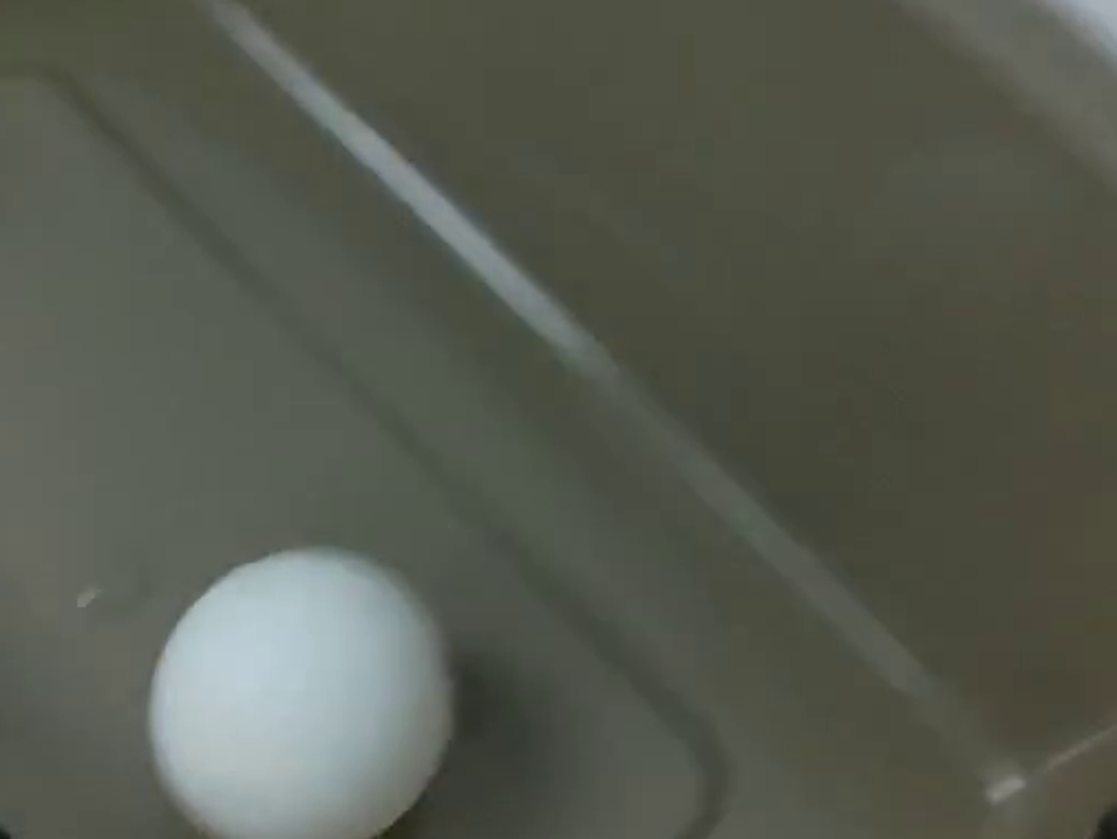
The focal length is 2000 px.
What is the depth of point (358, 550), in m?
0.31
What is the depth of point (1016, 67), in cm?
25.3
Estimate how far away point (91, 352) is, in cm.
32.3
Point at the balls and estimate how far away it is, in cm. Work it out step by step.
Position in the image: (299, 703)
Edge pixels: (189, 819), (417, 591)
Size in pixels = √((417 - 189)² + (819 - 591)²) = 322 px
Actual size ≈ 4.3 cm
Depth = focal length · actual size / size in pixels = 2000 · 4.3 / 322 = 26.7 cm
